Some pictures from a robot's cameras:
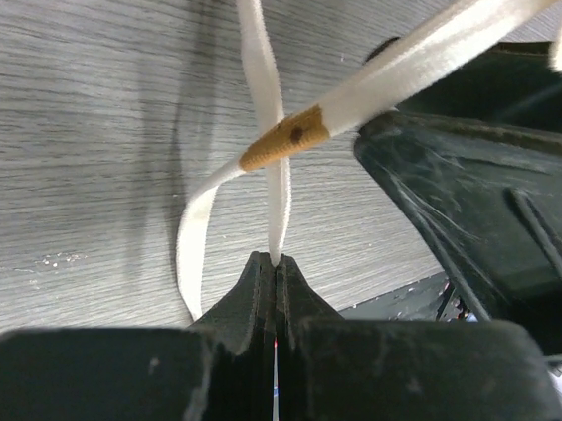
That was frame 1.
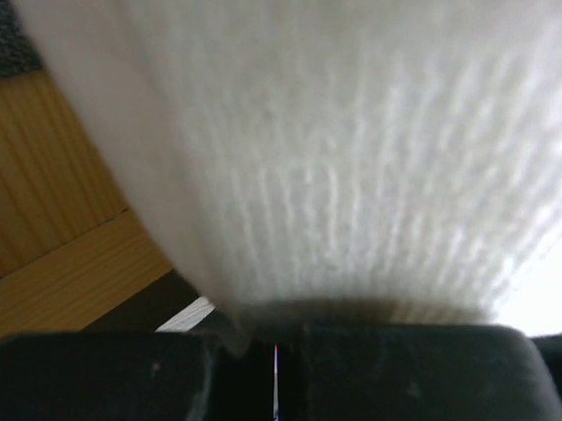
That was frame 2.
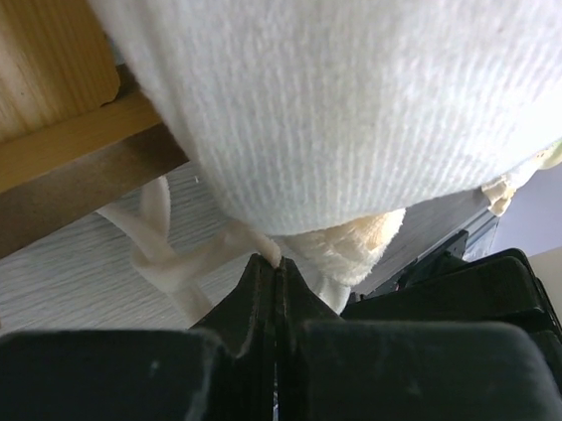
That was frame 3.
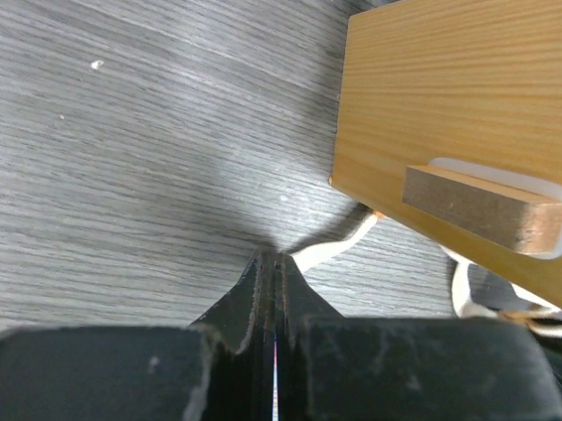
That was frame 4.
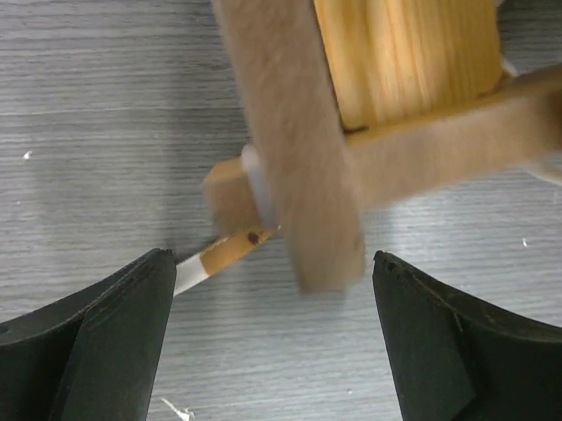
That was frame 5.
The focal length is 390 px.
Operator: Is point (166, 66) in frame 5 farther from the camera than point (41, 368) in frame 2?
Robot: Yes
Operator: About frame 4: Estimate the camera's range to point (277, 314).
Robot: Approximately 8.8cm
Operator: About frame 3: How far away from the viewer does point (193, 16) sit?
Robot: Approximately 3.9cm
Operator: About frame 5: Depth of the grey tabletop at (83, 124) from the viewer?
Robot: Approximately 14.3cm
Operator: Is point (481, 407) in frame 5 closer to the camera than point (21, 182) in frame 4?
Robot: Yes
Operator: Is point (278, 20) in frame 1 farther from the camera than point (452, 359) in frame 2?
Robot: Yes
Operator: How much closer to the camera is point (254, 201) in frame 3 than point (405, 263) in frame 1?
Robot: 27.7cm
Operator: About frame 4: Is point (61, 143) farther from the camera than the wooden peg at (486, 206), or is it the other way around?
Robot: Point (61, 143)
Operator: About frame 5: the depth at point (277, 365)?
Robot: Approximately 16.9cm
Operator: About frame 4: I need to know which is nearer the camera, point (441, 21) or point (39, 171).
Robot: Point (441, 21)
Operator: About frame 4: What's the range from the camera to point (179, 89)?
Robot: Approximately 12.5cm
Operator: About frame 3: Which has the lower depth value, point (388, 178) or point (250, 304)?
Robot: Point (388, 178)
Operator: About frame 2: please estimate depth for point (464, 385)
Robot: Approximately 3.1cm
